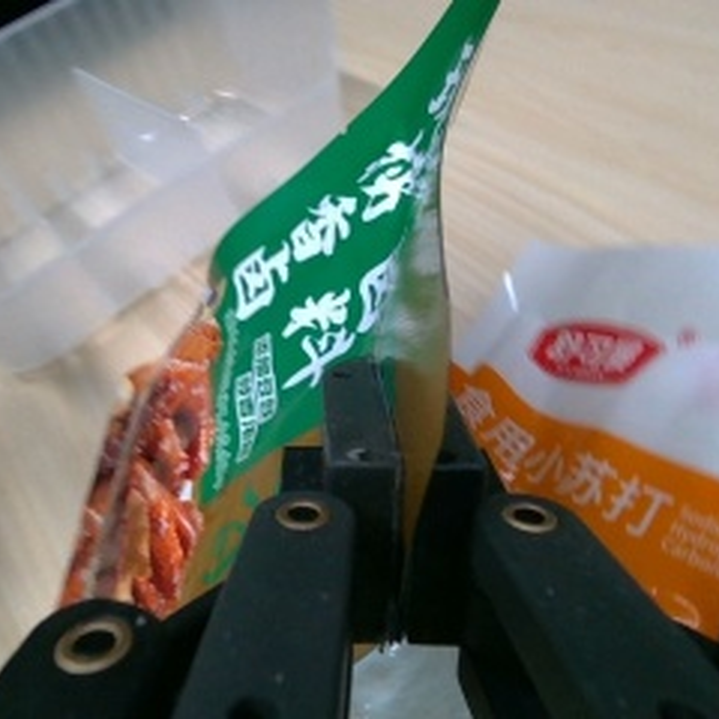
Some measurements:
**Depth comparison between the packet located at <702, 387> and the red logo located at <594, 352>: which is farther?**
the red logo

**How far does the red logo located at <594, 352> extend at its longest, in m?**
0.038 metres

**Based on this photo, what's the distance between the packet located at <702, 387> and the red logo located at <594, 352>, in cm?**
3.7 centimetres

